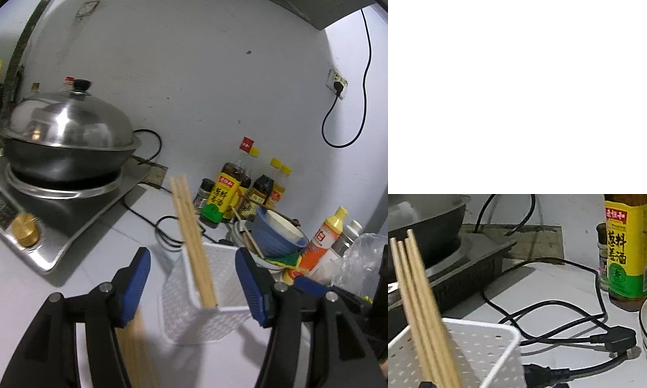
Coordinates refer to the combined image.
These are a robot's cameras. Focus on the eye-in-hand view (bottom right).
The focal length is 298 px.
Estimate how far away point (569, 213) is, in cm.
53.4
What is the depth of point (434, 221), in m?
0.403
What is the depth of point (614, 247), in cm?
37.4
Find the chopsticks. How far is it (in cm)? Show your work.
Position in the image: (430, 326)
Edges: (410, 333), (443, 324)
Size in the image = √((443 - 410)² + (333 - 324)²) = 34 px
Real size ≈ 2.8 cm
Distance = focal length × real size / size in the image = 298 × 2.8 / 34 = 24.5 cm
